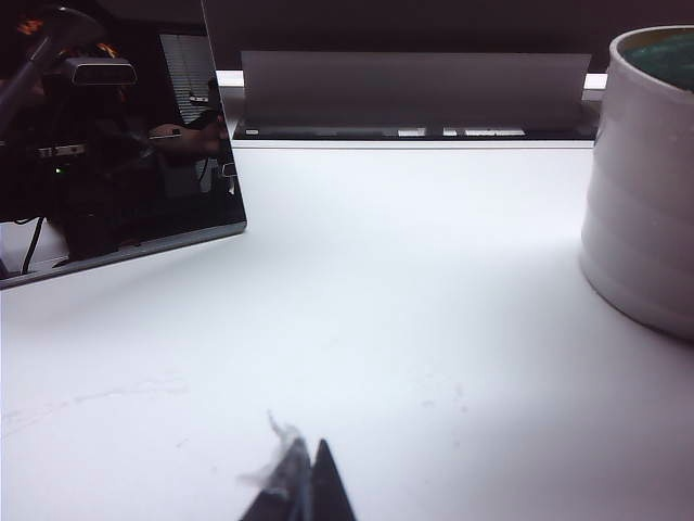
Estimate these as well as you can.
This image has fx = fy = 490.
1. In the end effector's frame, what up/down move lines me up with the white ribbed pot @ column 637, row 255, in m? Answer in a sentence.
The up/down offset of the white ribbed pot @ column 637, row 255 from the tool axis, in gripper coordinates, is 0.046 m down.
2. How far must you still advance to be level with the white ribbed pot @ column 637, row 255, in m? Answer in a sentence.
Projected onto the approach axis, the distance from the fingertips to the white ribbed pot comes to 0.170 m.
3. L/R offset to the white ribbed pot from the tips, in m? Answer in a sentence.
The arm's lateral step to align the jaws with the white ribbed pot is 0.158 m right.
